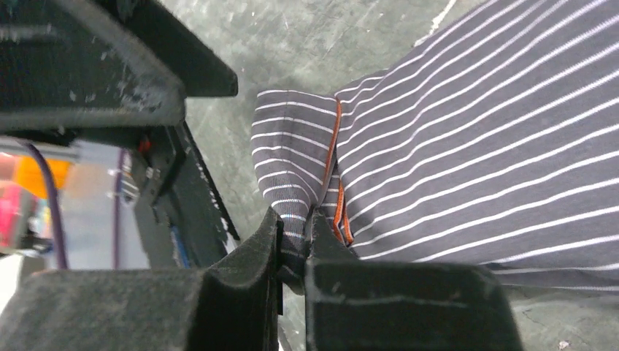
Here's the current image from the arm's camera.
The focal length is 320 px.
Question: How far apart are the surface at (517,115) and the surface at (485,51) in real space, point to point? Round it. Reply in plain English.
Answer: roughly 1 in

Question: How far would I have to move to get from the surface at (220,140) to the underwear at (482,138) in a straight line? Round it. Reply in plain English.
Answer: The distance is about 8 in.

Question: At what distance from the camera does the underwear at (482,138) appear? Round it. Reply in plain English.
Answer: It's roughly 4 in from the lens.

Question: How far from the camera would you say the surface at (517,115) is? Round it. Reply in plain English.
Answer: I'd say 4 in.

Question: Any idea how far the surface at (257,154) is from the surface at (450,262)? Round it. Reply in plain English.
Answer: Looks like 4 in.

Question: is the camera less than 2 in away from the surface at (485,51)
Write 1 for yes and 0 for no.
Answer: 0

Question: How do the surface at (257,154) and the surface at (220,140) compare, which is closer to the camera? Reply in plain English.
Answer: Closer: the surface at (257,154)

